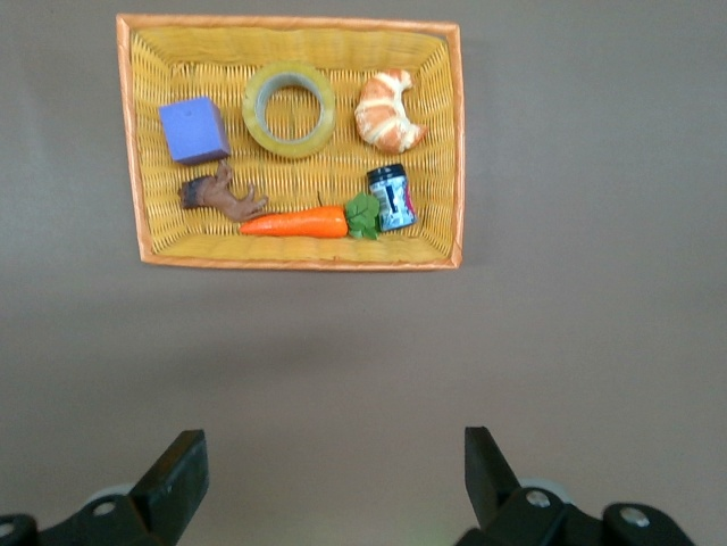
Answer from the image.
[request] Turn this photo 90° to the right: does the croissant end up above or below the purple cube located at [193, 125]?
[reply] Below.
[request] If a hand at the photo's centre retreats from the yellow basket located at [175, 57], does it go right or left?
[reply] Right.
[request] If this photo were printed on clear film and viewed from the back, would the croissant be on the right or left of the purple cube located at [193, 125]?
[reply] Left.
